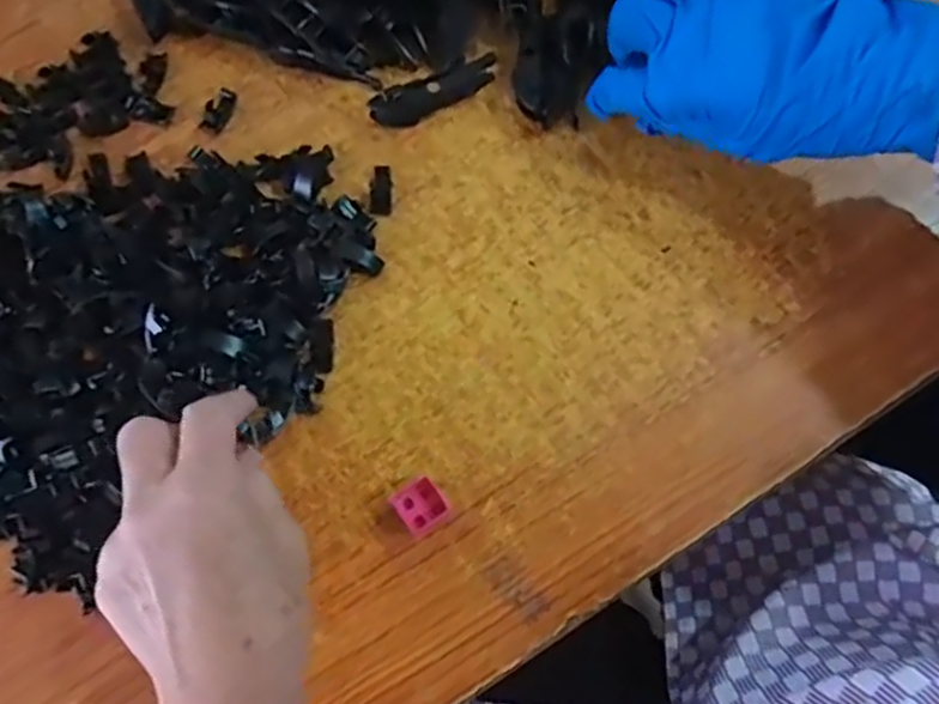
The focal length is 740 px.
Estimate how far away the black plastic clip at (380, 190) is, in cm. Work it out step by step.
Endpoints: (381, 165), (380, 216)
Physical size: about 2.8 cm
Size in the image = sqrt((381 - 380)^2 + (216 - 165)^2) = 51 px
Distance = focal length * physical size / size in the image = 740 * 2.8 / 51 = 40.6 cm
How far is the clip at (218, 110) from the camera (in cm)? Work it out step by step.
Endpoints: (228, 88), (210, 132)
Physical size: about 2.7 cm
Size in the image = sqrt((228 - 210)^2 + (132 - 88)^2) = 48 px
Distance = focal length * physical size / size in the image = 740 * 2.7 / 48 = 41.6 cm
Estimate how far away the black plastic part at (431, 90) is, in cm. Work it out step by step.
Endpoints: (370, 117), (493, 70)
Physical size: about 7.3 cm
Size in the image = sqrt((493 - 370)^2 + (117 - 70)^2) = 132 px
Distance = focal length * physical size / size in the image = 740 * 7.3 / 132 = 40.9 cm
